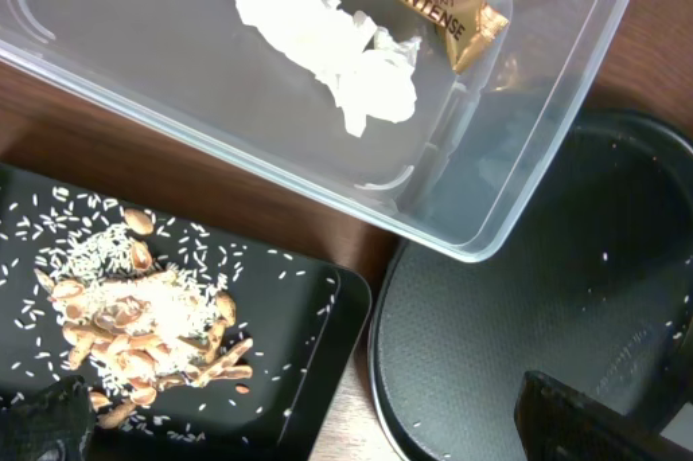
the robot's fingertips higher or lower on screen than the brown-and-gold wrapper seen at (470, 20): lower
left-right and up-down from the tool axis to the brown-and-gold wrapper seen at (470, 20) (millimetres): 105 right, then 78 up
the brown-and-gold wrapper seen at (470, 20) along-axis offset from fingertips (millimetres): 244
